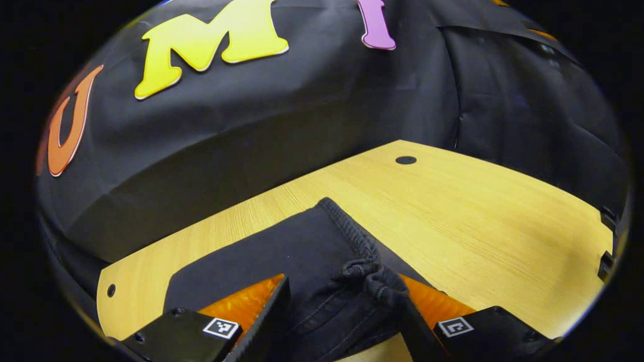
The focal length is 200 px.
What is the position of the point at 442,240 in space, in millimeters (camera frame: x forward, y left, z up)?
(211, -154, -84)

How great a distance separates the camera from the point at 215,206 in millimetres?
431

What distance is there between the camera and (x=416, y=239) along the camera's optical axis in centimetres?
22.9

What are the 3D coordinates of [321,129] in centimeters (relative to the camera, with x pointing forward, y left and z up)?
(46.3, 0.3, 13.9)

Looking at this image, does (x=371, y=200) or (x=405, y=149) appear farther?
(x=405, y=149)

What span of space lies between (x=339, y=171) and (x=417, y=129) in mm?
356

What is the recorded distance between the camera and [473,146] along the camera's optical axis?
64.6cm

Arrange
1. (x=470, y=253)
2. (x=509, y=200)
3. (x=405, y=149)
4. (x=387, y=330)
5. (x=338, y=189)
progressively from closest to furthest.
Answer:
1. (x=387, y=330)
2. (x=470, y=253)
3. (x=509, y=200)
4. (x=338, y=189)
5. (x=405, y=149)

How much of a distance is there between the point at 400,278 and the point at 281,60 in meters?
0.479

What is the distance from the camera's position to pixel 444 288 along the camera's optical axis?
0.149m

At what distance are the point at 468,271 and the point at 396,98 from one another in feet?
1.771

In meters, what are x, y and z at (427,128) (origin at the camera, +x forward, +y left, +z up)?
(0.626, -0.374, 0.228)

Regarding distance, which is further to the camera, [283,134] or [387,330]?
[283,134]

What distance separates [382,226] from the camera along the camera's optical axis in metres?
0.272

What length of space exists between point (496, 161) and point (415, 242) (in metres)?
0.782

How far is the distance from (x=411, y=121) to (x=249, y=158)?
500 millimetres

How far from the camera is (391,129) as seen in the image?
1.827ft

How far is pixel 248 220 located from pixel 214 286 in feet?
0.657

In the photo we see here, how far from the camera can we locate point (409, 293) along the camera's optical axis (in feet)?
0.326

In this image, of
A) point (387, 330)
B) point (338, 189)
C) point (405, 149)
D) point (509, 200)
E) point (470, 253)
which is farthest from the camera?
point (405, 149)

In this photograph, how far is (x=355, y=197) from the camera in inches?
14.13

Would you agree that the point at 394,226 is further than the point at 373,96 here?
No

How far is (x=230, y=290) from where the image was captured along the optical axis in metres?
0.185
